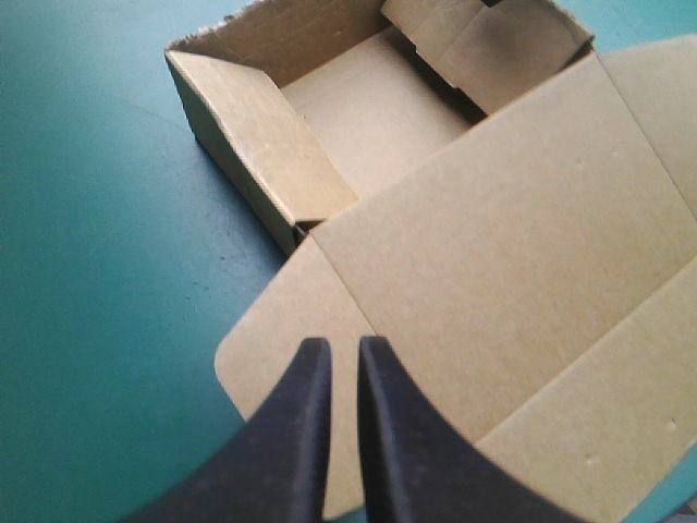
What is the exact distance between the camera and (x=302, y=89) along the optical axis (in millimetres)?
517

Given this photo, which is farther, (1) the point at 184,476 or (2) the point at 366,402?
(1) the point at 184,476

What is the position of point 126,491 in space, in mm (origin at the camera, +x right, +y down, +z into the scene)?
(-148, 175, 370)

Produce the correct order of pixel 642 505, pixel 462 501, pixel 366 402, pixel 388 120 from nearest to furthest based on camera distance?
pixel 462 501
pixel 366 402
pixel 642 505
pixel 388 120

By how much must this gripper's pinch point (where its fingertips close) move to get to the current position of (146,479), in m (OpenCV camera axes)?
(-0.137, 0.137, 0.253)

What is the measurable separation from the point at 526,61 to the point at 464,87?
6.2 centimetres

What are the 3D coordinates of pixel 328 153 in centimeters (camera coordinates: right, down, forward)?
(-1.4, -7.4, 48.5)

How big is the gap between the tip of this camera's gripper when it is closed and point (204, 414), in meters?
0.307

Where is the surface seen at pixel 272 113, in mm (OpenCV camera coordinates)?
(-57, -96, 428)

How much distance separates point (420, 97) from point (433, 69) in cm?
3.6

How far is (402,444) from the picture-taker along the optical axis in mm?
76

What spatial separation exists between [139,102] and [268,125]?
18.0cm

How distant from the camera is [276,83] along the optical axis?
0.504 meters

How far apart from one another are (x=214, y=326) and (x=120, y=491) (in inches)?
4.95

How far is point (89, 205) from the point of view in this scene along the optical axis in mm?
466

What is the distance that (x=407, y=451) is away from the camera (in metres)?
0.074

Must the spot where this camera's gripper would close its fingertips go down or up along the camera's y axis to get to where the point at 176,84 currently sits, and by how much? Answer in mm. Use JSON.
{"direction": "up", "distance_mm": 146}

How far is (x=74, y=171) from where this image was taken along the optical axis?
48.0cm

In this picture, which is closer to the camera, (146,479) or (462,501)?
(462,501)

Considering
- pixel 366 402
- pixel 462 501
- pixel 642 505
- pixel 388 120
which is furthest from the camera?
pixel 388 120

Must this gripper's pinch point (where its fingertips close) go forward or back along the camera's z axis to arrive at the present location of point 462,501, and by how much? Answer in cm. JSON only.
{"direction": "back", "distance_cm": 5.9}

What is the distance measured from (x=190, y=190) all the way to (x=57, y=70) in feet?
0.646

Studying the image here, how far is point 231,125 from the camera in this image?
365 mm

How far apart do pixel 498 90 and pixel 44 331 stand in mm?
410

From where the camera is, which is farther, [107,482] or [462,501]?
[107,482]

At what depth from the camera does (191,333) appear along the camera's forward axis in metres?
0.417

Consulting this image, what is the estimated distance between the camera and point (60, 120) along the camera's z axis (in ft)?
1.654
